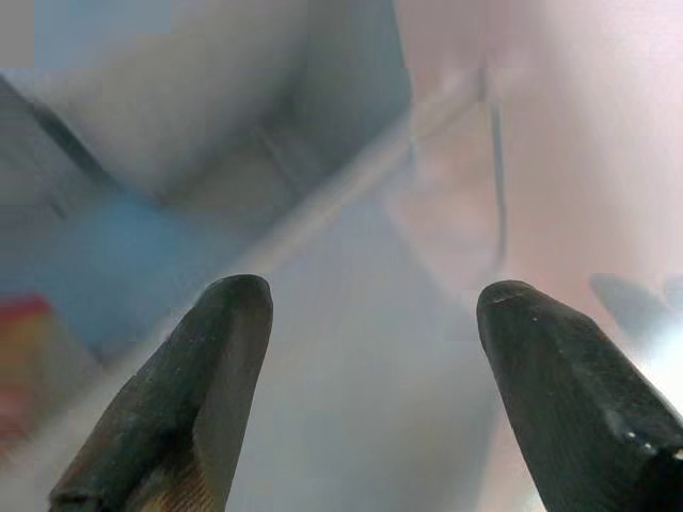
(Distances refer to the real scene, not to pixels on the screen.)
Tell me how far it is between the spot at (492, 88) and the spot at (154, 363).

around 20.9 centimetres

Which is closer to the camera if you compare the spot at (520, 285) and the spot at (154, 363)?

the spot at (154, 363)

How far do you reckon the spot at (151, 373) is from the spot at (218, 41)?

around 18.9 centimetres

Distance of the spot at (245, 325) from the lens?

around 8.2 centimetres

What distance separates the spot at (151, 373) from the camera?

around 6.4 centimetres

the depth at the spot at (212, 392)?

around 6.2 centimetres

please estimate depth for the spot at (218, 41)

around 20.6 centimetres

So how far away from us is the spot at (492, 88) in this picture?

around 21.7 centimetres

